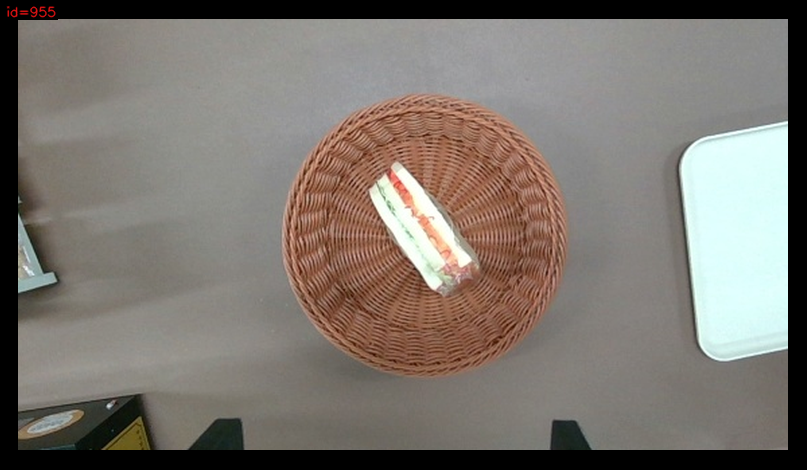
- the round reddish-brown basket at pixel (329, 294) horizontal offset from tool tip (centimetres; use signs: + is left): 10.7
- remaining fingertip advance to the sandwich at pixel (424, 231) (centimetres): 34.1
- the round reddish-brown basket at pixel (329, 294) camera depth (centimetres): 57.4
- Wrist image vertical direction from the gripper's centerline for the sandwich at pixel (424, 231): up
